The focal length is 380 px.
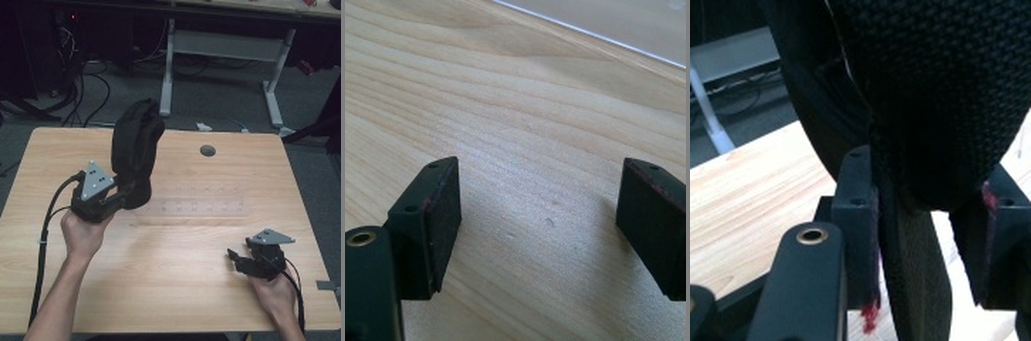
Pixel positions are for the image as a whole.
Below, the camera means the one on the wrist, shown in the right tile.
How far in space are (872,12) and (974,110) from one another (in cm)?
2.4

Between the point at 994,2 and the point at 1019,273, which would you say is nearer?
the point at 994,2

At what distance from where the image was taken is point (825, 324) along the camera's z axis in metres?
0.052

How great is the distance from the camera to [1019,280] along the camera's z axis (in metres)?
0.077

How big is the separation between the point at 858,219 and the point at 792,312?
2.5cm

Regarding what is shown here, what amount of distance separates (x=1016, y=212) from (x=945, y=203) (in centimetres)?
1.5

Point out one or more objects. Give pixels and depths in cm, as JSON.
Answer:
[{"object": "strap", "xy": [920, 287], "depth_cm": 9.7}, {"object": "woven black fabric", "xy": [945, 60], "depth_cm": 5.6}]

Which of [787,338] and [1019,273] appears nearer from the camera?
[787,338]

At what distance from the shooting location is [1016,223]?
0.074m

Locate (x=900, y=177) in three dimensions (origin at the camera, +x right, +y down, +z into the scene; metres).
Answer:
(0.008, 0.001, 0.079)

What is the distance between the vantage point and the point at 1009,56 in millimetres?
57

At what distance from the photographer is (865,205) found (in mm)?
75

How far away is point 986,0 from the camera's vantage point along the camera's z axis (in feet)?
0.170

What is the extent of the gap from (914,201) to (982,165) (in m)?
0.018

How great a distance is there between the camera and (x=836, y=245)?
2.69 inches

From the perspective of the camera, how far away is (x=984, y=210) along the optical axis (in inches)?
3.03

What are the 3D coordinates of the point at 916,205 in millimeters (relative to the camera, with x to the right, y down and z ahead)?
(13, 8, 85)

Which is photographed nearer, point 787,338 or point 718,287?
point 787,338
